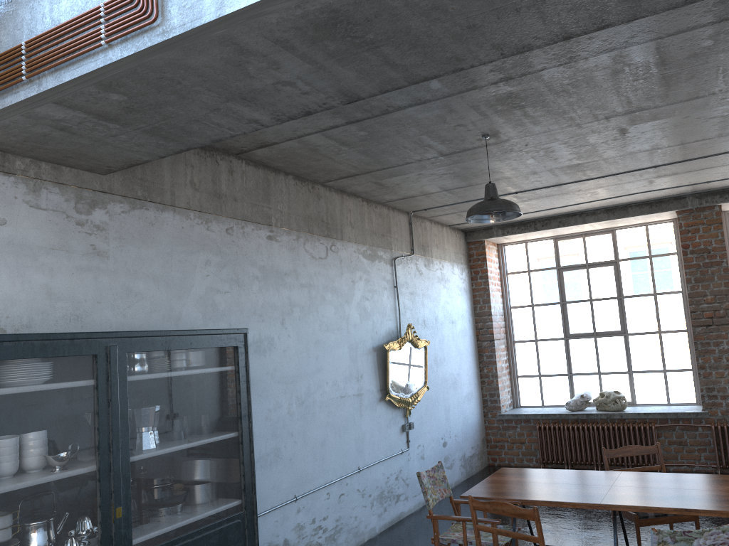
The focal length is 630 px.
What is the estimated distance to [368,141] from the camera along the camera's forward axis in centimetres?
560

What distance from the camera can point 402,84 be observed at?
127 inches

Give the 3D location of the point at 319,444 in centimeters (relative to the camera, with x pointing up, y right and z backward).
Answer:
(-171, -45, -628)

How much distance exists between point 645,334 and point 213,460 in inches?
312

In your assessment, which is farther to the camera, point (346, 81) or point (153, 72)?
point (346, 81)

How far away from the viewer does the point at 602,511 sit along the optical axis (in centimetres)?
727

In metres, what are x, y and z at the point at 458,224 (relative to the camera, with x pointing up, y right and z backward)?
(0.77, 1.48, -10.00)

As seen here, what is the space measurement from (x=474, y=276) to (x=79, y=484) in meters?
8.10

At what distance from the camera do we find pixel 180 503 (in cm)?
394

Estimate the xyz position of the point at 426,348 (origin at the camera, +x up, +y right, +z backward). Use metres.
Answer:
(-1.02, 0.84, -8.50)

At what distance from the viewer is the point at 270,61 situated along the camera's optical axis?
2870mm

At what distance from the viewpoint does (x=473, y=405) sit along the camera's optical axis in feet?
33.0

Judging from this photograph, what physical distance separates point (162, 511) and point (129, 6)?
9.27 feet

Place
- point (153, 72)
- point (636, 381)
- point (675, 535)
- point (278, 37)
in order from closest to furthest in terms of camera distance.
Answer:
point (278, 37), point (153, 72), point (675, 535), point (636, 381)

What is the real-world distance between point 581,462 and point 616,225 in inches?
147

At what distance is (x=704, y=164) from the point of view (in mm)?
7332

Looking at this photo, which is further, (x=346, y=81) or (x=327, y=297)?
(x=327, y=297)

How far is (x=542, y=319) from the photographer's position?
1081 cm

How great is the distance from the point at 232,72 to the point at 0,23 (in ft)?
4.30

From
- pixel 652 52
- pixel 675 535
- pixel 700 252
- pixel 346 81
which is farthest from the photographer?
pixel 700 252

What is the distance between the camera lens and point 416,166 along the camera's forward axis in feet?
21.3

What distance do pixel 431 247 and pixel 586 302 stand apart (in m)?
3.03

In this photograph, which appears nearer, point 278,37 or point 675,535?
point 278,37
